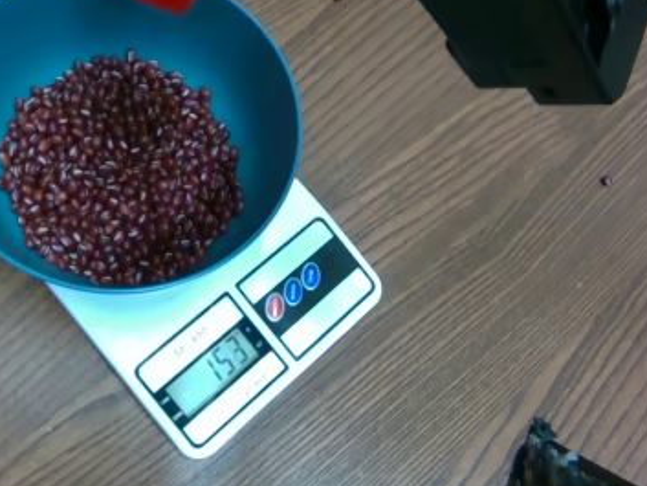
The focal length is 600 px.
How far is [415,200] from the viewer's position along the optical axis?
1.331 ft

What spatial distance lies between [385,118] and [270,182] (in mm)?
150

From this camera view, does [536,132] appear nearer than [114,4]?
No

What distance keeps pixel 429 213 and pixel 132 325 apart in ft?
0.68

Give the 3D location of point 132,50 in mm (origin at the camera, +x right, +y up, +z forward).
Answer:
(-107, 108, 323)

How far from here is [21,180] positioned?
28.7 cm

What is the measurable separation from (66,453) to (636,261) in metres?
0.39

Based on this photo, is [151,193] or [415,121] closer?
[151,193]

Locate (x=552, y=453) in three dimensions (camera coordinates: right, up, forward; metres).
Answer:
(0.033, -0.031, 0.092)

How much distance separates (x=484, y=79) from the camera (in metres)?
0.12

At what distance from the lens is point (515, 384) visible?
387mm

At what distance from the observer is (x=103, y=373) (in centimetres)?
31.8

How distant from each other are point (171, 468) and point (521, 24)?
288 millimetres

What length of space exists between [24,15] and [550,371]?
367 mm

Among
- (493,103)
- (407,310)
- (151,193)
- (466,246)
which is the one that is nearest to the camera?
(151,193)

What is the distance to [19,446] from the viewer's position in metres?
0.29

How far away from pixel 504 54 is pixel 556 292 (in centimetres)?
33.3

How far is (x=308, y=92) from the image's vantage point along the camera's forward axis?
1.341 ft

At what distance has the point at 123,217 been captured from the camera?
29.2 cm

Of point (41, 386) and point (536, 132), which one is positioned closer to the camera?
point (41, 386)

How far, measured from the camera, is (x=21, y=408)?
30.1cm

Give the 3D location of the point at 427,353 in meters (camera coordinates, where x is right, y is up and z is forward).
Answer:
(0.062, -0.067, 0.377)

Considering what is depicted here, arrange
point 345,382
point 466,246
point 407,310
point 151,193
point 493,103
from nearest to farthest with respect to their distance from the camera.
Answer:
point 151,193 → point 345,382 → point 407,310 → point 466,246 → point 493,103
